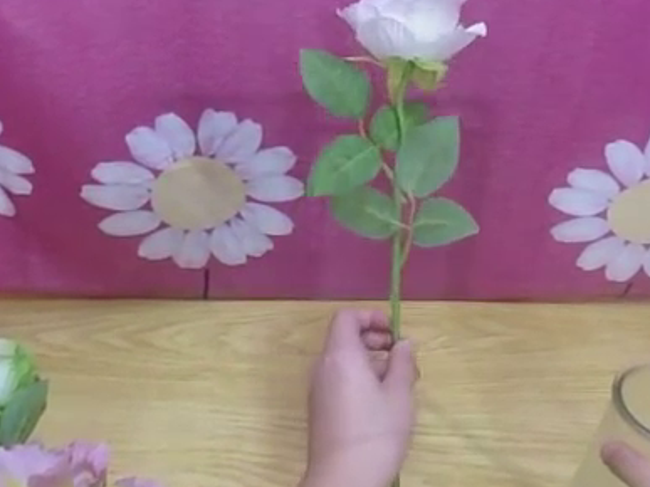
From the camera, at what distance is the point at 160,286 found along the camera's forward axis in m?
0.810

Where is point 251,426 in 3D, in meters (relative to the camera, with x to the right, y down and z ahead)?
(-0.058, 0.159, 0.714)

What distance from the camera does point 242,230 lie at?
76.9cm

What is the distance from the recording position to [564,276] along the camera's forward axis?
2.657 feet

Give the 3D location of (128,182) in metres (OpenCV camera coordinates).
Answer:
(-0.162, -0.056, 0.698)

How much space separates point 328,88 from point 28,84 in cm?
24.5

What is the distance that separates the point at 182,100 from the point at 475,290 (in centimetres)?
35.8

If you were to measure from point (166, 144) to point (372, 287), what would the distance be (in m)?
0.264

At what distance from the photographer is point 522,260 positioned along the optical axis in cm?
79.6

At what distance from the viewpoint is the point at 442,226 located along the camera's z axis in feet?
1.769

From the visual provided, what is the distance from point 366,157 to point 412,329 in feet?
1.134

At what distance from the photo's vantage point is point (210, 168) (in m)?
0.714

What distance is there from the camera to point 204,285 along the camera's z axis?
31.96 inches

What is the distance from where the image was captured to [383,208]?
0.515 metres

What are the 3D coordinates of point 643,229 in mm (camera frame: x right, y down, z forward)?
(285, -14, 758)

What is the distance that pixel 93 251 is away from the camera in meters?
0.772
